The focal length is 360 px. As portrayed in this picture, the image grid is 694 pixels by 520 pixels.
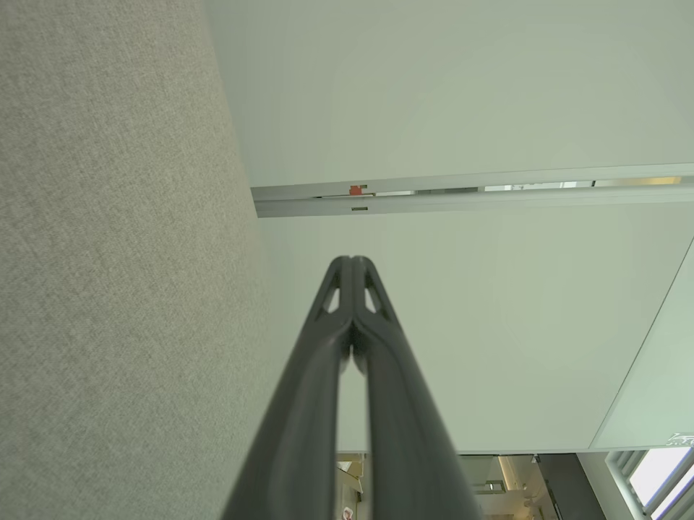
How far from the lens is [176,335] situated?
0.249 meters

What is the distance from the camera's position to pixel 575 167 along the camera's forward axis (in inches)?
26.95

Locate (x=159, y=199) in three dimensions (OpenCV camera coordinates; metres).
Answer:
(-0.127, -0.041, 0.235)

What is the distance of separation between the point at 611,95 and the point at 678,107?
0.422 feet

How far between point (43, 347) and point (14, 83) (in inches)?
4.54

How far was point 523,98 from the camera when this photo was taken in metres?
0.626

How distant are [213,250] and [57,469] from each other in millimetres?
184

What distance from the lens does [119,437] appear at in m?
0.196

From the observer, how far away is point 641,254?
77.2cm

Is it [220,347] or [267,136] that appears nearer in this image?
[220,347]

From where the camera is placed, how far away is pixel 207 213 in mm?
300

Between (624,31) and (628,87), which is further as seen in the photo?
(628,87)

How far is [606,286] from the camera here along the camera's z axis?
0.821 meters

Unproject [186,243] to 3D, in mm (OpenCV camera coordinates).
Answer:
(-122, -13, 265)

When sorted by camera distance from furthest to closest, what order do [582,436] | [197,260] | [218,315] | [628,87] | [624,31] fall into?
[582,436], [628,87], [624,31], [218,315], [197,260]

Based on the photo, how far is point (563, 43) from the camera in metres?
0.574

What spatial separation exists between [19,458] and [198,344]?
14.0cm

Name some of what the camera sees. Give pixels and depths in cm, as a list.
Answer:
- grey tabletop (58,253): 15.9 cm
